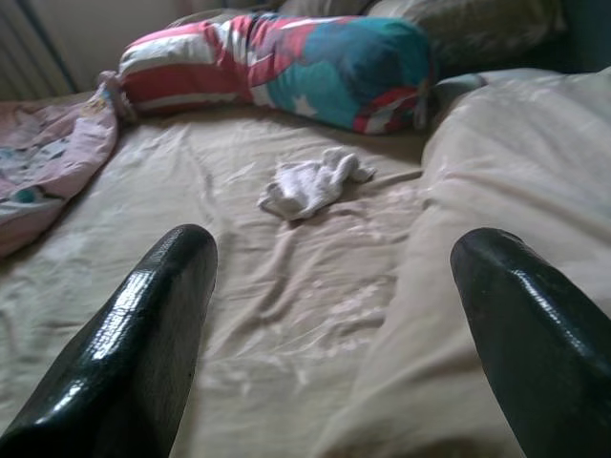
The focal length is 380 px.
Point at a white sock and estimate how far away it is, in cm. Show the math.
Location: (310, 186)
Opposite edges: (263, 210), (355, 153)
Apparent size = √((355 - 263)² + (210 - 153)²) = 108 px
Physical size ≈ 17.8 cm
Depth = focal length × physical size / apparent size = 380 × 17.8 / 108 = 62.6 cm
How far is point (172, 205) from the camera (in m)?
0.676
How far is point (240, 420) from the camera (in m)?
0.350
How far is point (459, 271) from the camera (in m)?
0.100
